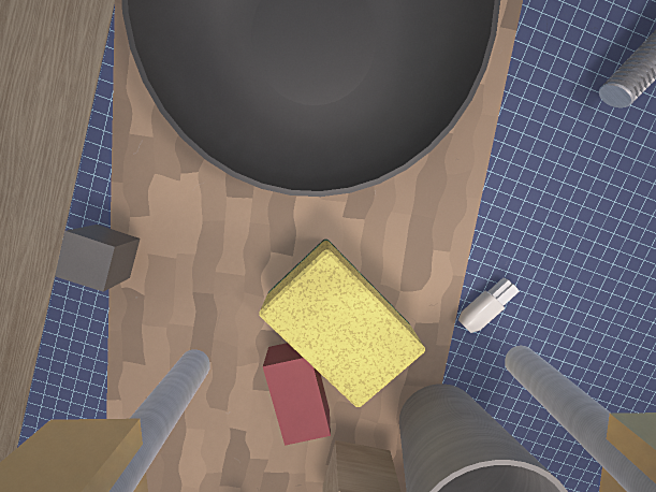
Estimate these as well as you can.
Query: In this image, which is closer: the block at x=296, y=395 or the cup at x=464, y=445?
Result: the cup
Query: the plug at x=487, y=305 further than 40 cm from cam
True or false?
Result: false
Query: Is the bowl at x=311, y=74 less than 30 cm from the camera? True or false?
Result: true
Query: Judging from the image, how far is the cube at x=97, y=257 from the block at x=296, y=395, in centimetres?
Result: 15.2 cm
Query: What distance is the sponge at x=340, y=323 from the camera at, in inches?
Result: 8.1 in
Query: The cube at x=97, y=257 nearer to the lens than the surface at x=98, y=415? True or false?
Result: true
